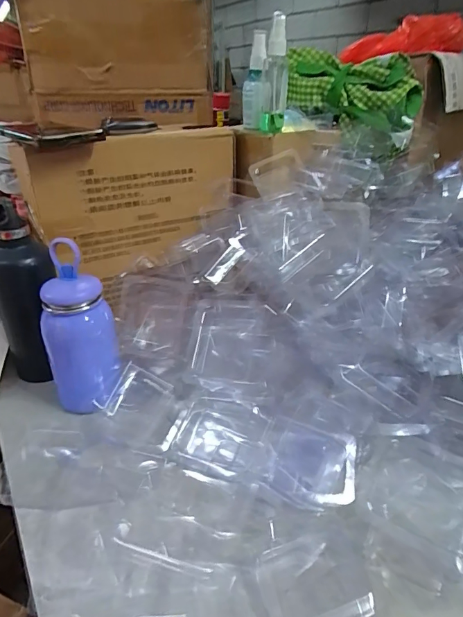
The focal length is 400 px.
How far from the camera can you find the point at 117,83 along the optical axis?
77.7cm

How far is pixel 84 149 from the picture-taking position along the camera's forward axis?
48.1cm

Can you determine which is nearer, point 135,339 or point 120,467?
point 120,467

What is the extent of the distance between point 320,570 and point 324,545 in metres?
0.020

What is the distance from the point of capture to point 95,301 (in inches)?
16.72

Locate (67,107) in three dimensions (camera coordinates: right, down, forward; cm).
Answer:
(-30.5, -37.5, 75.3)

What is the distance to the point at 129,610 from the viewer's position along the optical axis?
0.952 ft

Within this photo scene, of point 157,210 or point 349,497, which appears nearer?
point 349,497

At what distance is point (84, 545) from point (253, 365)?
0.233 meters

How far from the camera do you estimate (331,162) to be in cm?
57.8

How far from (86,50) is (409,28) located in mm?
556

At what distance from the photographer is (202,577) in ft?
1.023

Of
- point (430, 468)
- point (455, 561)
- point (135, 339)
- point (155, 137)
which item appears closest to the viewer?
point (455, 561)

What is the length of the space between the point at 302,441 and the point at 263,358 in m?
0.105

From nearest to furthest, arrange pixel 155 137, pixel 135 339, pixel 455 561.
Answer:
pixel 455 561
pixel 135 339
pixel 155 137

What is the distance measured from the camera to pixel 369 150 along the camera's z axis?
55.8cm

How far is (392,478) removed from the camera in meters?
0.373

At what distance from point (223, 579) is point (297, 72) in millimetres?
695

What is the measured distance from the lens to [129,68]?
2.439 feet

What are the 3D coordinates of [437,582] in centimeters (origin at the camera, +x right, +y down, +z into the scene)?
(15.7, 20.9, 30.9)

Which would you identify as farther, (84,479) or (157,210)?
(157,210)

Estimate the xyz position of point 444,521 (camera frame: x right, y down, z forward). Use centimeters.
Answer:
(18.0, 18.0, 34.2)

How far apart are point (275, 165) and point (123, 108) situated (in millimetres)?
358
